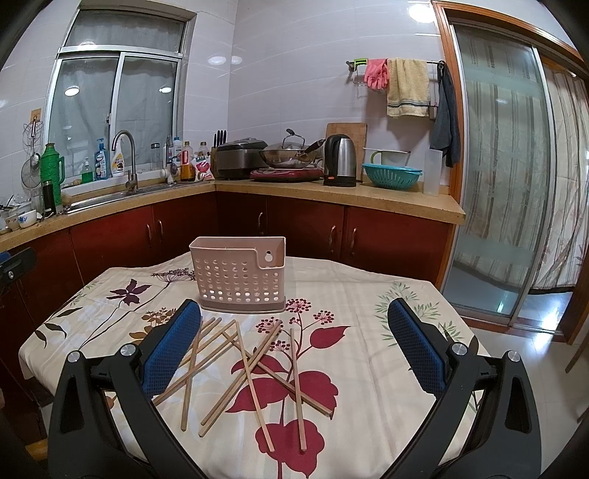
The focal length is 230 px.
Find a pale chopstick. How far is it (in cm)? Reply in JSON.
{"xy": [293, 351], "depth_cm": 35.4}
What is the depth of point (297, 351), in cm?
35.4
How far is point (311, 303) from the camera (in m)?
0.491
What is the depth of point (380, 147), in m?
1.164
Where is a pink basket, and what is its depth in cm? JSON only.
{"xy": [240, 273], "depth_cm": 41.9}
